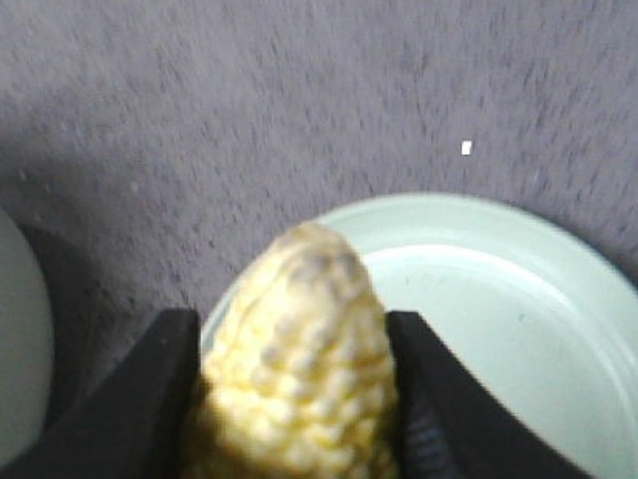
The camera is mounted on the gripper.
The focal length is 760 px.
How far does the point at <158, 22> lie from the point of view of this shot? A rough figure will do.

~459 millimetres

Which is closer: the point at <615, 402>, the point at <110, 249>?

The point at <615, 402>

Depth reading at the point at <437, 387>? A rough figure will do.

~92 millimetres

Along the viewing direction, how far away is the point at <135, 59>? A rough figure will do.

~453 millimetres

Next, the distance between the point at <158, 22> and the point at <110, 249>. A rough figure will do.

~150 millimetres

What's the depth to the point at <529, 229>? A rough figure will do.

~307 millimetres

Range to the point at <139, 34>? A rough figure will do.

~460 millimetres

